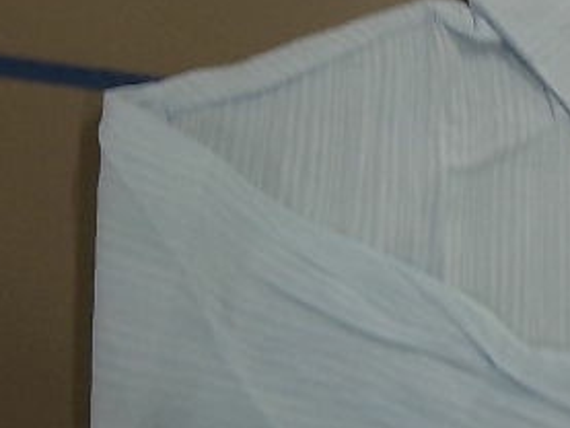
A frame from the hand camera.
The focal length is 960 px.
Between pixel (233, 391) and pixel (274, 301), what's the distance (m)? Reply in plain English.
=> About 0.036 m.
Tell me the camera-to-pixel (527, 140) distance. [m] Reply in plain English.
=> It's 0.411 m away.
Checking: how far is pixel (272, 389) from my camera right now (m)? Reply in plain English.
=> Maybe 0.353 m.
